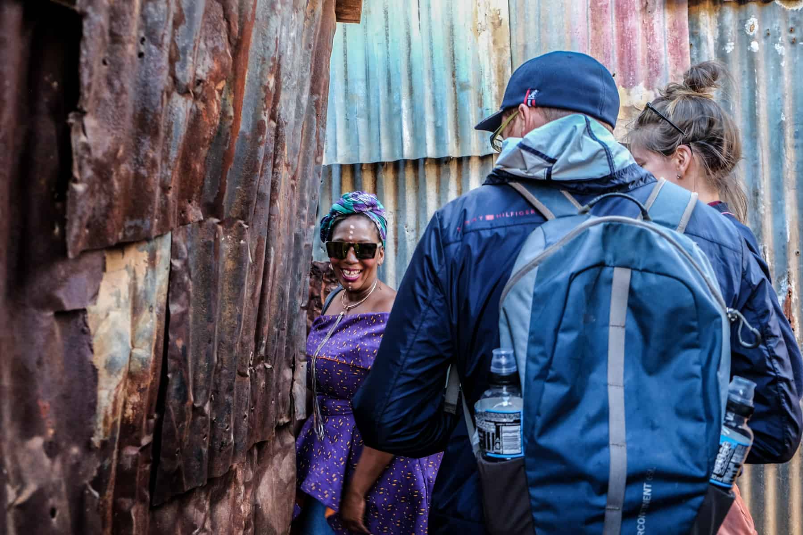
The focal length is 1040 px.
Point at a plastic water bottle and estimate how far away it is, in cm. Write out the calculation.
Location: (734, 433)
Opposite edges: (724, 487), (744, 379)
Apparent span = √((744 − 724)² + (487 − 379)²) = 110 px
True span ≈ 17.5 cm
Depth = focal length × true span ÷ apparent span = 1040 × 17.5 ÷ 110 = 165.5 cm
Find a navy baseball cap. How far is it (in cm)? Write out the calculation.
Location: (560, 88)
Opposite edges: (473, 127), (615, 84)
Apparent span = √((615 − 473)² + (127 − 84)²) = 148 px
True span ≈ 26.4 cm
Depth = focal length × true span ÷ apparent span = 1040 × 26.4 ÷ 148 = 185.5 cm
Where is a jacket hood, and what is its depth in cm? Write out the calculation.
Location: (570, 157)
Opposite edges: (499, 154), (650, 175)
Apparent span = √((650 − 499)² + (175 − 154)²) = 152 px
True span ≈ 26.1 cm
Depth = focal length × true span ÷ apparent span = 1040 × 26.1 ÷ 152 = 178.6 cm
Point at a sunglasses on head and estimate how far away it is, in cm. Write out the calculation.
Location: (346, 245)
Opposite edges: (326, 248), (376, 250)
Apparent span = √((376 − 326)² + (250 − 248)²) = 50 px
True span ≈ 13.3 cm
Depth = focal length × true span ÷ apparent span = 1040 × 13.3 ÷ 50 = 276.6 cm
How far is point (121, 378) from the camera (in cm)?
163.2
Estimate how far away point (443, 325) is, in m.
1.829
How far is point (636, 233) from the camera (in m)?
1.669
